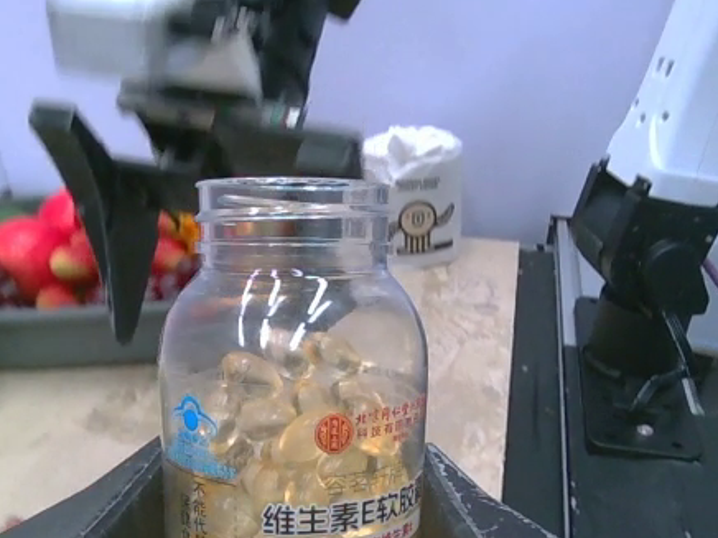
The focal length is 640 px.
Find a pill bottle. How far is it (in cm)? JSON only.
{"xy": [292, 361], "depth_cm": 10.5}
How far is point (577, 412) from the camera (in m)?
0.454
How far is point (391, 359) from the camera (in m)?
0.111
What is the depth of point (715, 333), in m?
0.532
